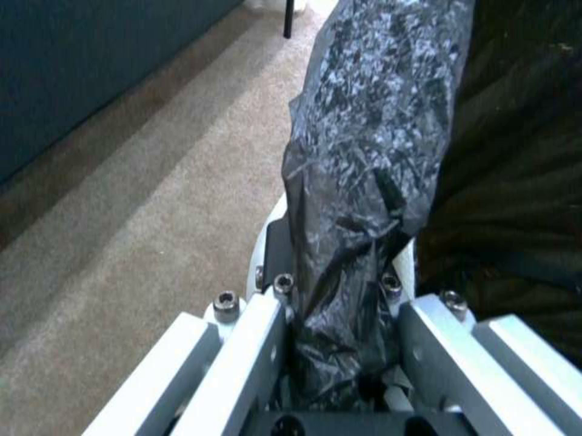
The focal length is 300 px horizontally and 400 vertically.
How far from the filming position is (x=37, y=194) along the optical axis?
542mm

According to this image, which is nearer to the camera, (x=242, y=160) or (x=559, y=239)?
(x=559, y=239)

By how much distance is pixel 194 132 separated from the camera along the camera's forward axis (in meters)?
0.68

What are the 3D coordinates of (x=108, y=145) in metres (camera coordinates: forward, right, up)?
(0.623, -0.381, 0.110)

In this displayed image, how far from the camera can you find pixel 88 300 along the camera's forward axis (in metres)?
0.46

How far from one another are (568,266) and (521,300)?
0.03 meters

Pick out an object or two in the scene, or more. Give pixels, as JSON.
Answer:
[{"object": "black bag", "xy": [364, 182]}]

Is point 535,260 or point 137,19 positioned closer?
point 535,260

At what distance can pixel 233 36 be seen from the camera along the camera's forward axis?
90.3 cm

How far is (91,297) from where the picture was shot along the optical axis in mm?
465

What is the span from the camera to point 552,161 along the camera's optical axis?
0.572 ft

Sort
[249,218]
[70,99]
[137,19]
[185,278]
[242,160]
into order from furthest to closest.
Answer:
1. [242,160]
2. [249,218]
3. [185,278]
4. [137,19]
5. [70,99]

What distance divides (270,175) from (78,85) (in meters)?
0.36

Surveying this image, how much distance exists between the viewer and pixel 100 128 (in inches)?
25.41

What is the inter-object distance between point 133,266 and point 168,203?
0.11 metres

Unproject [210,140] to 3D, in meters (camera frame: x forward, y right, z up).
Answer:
(0.675, -0.178, 0.127)

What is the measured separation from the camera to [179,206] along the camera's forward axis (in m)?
0.57
